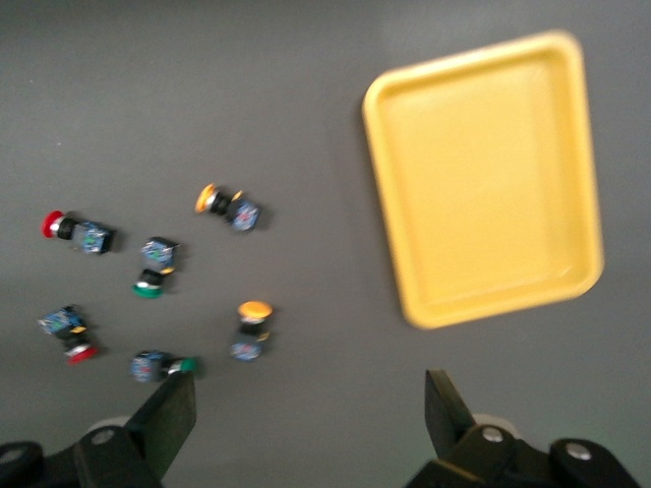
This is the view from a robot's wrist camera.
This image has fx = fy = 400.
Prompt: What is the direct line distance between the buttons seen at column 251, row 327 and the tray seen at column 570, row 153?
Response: 47.8 cm

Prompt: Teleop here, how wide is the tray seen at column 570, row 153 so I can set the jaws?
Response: 27.1 cm

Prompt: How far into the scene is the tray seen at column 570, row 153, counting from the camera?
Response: 50.2 cm

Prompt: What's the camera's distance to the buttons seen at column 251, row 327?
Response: 54.1 cm

